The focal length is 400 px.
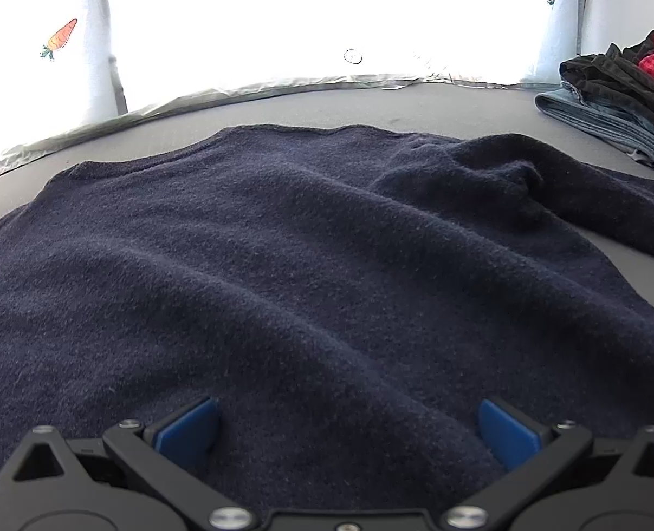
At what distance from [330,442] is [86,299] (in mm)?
163

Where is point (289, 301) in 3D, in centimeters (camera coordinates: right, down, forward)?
(-1.9, 1.8, 20.2)

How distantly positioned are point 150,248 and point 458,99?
1.678 feet

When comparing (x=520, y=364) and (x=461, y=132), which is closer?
(x=520, y=364)

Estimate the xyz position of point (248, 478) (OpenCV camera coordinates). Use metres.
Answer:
(-0.029, 0.074, 0.126)

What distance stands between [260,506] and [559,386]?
0.131 metres

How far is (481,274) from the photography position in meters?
0.186

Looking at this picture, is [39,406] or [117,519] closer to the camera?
[117,519]

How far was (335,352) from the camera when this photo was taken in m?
0.155

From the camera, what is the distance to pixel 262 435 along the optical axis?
0.141 m

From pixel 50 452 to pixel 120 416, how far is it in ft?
0.278

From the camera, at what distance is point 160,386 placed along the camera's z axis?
0.524 feet

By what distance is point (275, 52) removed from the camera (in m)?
0.567

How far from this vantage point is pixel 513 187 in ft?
0.794

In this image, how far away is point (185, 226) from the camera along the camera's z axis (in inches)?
10.36

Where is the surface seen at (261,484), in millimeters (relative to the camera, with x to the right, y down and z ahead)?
(-24, 75, 124)

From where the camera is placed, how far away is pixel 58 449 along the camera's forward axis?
0.067m

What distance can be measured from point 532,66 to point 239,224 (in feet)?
2.374

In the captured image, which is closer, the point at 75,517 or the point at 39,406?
the point at 75,517

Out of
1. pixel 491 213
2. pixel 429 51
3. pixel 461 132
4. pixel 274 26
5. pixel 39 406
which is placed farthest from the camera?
pixel 429 51

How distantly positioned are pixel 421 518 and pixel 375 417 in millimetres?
81

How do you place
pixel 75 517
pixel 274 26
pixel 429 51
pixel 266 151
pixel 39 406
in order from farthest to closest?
pixel 429 51
pixel 274 26
pixel 266 151
pixel 39 406
pixel 75 517

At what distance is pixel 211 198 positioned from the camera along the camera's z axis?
0.293 meters
